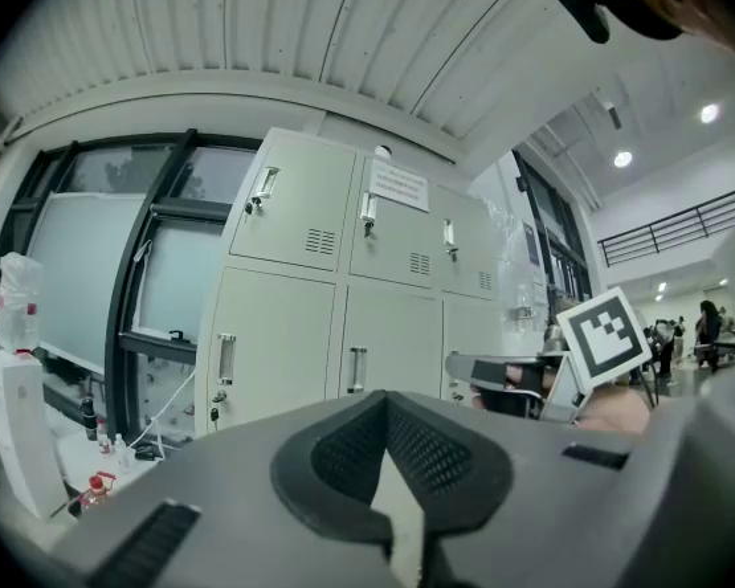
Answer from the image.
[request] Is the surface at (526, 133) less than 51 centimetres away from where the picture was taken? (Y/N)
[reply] N.
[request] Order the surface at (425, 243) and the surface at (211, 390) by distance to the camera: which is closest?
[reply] The surface at (211, 390).
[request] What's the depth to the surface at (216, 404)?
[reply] 34.8 centimetres.
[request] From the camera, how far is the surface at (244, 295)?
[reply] 41.3 centimetres.
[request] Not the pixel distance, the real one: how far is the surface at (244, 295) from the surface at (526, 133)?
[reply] 185.8 centimetres.
